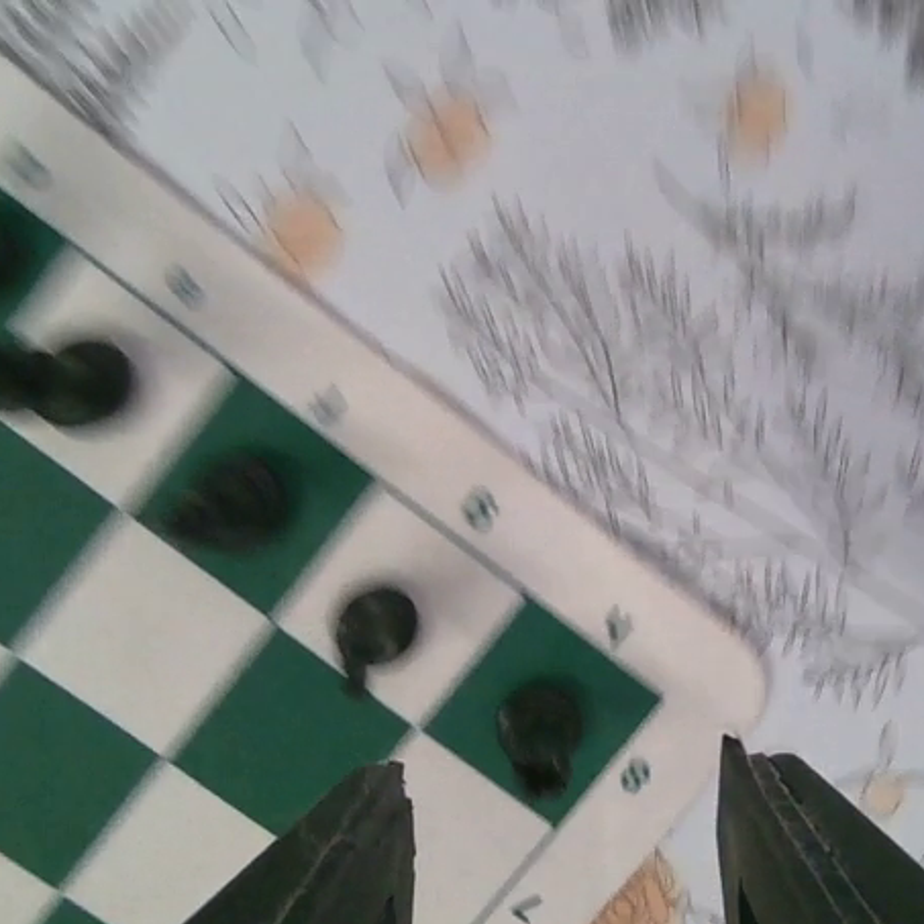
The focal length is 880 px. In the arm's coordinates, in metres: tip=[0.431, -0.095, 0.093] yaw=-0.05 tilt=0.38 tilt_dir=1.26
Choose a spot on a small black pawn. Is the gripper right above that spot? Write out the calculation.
Small black pawn: at (539, 719)
Where the gripper would land: (544, 627)
Error right in the image ~ -0.002 m
Error up in the image ~ -0.016 m
Image right, in the arm's axes = (cos(yaw), sin(yaw)) = (cos(-0.05), sin(-0.05)) = (0.999, -0.050)
Image up, in the arm's axes = (-sin(yaw), cos(yaw)) = (0.050, 0.999)
Move = error right * image right + error up * image up = -0.002 * (0.999, -0.050) + (-0.016) * (0.050, 0.999) = (-0.003, -0.016) m
New position = tip + move = (0.431, -0.095) + (-0.003, -0.016) = (0.428, -0.111) m
Distance to move = sqrt((-0.003)**2 + (-0.016)**2) = 0.016 m
Lined up (within 0.02 m)? 0.016 < 0.02, so yes
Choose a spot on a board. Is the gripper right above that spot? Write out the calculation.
Board: at (29, 714)
Where the gripper would land: (544, 627)
Error right in the image ~ -0.107 m
Error up in the image ~ -0.016 m
Image right, in the arm's axes = (cos(yaw), sin(yaw)) = (cos(-0.05), sin(-0.05)) = (0.999, -0.050)
Image up, in the arm's axes = (-sin(yaw), cos(yaw)) = (0.050, 0.999)
Move = error right * image right + error up * image up = -0.107 * (0.999, -0.050) + (-0.016) * (0.050, 0.999) = (-0.108, -0.011) m
New position = tip + move = (0.431, -0.095) + (-0.108, -0.011) = (0.323, -0.106) m
Distance to move = sqrt((-0.108)**2 + (-0.011)**2) = 0.109 m
Lined up (within 0.02 m)? 0.109 >= 0.02, so no
